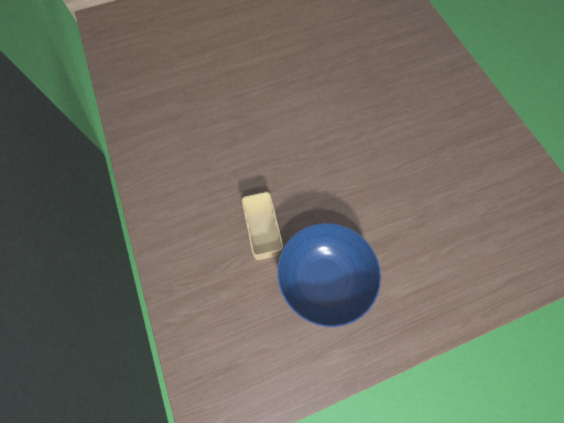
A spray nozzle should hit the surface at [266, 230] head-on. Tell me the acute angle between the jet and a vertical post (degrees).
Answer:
0°
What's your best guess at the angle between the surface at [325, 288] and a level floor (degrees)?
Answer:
0°
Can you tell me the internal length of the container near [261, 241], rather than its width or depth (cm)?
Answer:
12.1 centimeters
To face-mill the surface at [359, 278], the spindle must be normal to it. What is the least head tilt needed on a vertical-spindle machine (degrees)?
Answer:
45°
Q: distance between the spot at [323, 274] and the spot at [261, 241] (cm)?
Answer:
14.1 centimeters
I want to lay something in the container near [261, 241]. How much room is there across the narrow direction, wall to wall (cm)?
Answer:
5.5 centimeters
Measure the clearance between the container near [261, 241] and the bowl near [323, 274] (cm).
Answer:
1.4 centimeters
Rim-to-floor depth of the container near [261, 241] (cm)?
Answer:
3.5 centimeters
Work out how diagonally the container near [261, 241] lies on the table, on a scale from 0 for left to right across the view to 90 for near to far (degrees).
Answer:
77°
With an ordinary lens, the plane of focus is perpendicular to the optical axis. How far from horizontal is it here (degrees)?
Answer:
20°
